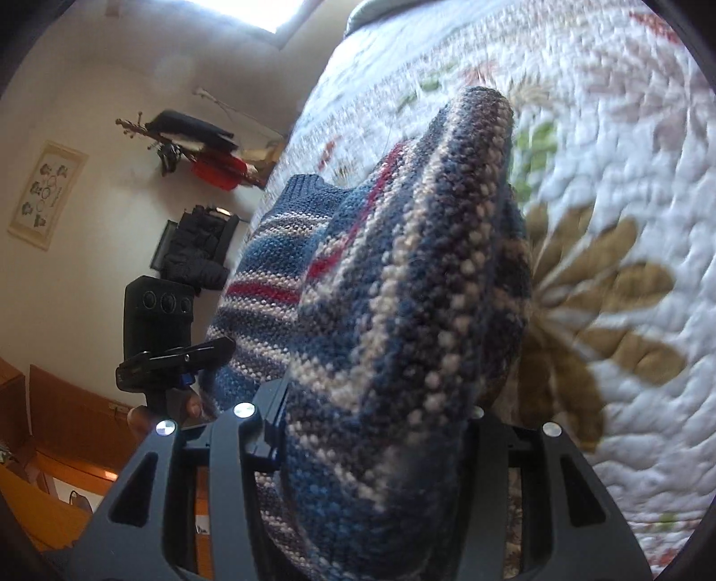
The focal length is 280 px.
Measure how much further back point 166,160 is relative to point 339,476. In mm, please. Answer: 1554mm
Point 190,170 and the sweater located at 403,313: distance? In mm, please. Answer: 2532mm
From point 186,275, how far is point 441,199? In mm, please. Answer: 1896mm
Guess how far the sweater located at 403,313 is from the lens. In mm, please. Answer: 72mm
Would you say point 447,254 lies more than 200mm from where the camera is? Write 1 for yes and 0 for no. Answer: 0
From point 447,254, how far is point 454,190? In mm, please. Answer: 21mm
